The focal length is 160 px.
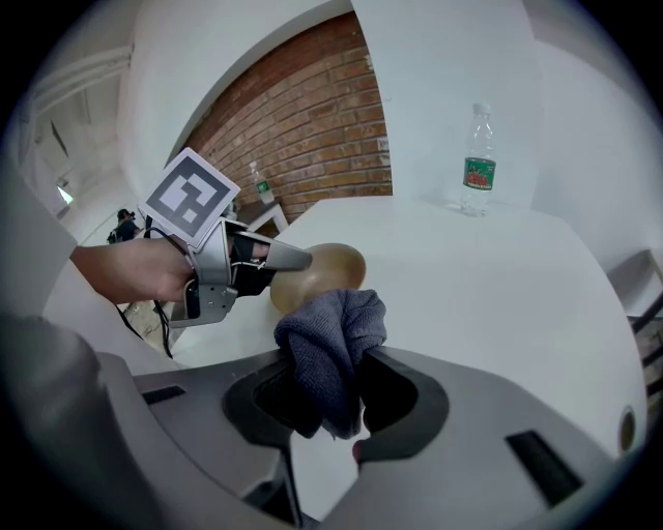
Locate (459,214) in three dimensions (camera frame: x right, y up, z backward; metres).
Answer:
(0.267, 0.112, -0.276)

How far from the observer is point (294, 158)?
61.8 centimetres

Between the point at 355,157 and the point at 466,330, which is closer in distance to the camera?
the point at 466,330

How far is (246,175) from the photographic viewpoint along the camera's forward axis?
2.549 feet

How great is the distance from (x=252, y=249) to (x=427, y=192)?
434 mm

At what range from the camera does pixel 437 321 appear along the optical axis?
0.147 metres

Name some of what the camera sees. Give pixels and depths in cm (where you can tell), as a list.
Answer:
- bowl (326,272): 21.7 cm
- plastic water bottle (477,163)
- bunched dark blue cloth (332,343): 8.5 cm

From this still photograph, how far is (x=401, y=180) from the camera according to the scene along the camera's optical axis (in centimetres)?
37.6

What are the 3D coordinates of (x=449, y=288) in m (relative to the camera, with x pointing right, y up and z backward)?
(0.143, -0.027, -0.171)

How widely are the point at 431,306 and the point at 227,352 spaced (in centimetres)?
27.3

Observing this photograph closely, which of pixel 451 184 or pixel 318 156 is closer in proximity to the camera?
pixel 451 184

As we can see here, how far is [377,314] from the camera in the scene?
108 mm

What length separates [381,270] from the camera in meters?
0.222

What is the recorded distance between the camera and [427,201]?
0.349 metres

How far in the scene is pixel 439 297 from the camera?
0.545 feet

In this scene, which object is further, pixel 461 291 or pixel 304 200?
pixel 304 200

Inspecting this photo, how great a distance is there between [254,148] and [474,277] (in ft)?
3.243

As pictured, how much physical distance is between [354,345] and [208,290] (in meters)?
0.132
